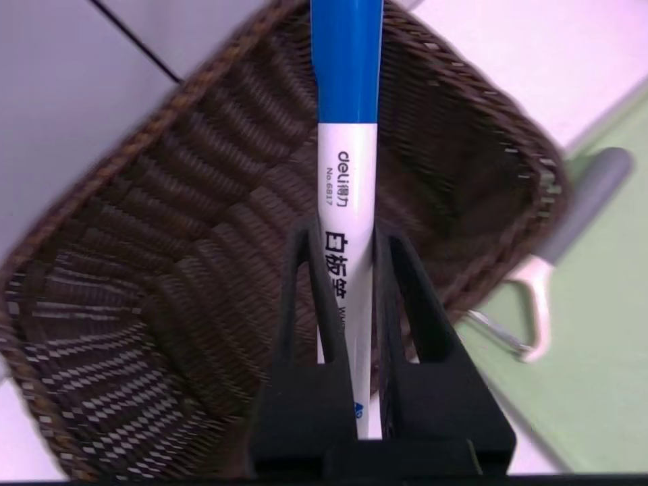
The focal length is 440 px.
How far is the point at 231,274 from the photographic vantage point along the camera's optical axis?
1.083 feet

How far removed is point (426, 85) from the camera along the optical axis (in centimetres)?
23.4

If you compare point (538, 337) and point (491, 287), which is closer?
point (491, 287)

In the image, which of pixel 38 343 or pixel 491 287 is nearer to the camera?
pixel 491 287

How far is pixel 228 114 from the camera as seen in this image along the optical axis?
11.01 inches

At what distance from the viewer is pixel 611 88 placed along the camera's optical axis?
0.984ft

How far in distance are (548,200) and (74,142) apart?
248 mm

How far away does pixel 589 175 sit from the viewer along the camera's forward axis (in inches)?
10.76

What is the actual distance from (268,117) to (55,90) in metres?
0.134

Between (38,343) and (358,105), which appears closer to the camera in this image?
(358,105)

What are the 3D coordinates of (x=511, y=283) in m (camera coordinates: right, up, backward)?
(0.124, -0.027, -0.289)

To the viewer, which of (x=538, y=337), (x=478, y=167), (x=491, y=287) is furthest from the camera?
(x=538, y=337)

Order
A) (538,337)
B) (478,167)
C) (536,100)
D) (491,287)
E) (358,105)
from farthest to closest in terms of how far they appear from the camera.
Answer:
(536,100)
(538,337)
(478,167)
(491,287)
(358,105)

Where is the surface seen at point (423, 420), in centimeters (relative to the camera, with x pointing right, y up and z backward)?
(2.1, -3.7, -9.1)

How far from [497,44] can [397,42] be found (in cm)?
14.0

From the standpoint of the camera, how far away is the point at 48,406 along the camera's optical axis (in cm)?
23.9

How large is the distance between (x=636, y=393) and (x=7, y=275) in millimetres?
385

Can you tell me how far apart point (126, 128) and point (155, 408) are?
182mm

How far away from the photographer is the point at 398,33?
228 millimetres

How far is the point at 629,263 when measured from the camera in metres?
0.274

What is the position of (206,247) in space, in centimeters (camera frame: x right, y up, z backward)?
(-9.3, -0.4, -34.1)

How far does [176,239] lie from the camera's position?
1.079 feet

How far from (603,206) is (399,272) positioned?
214 mm
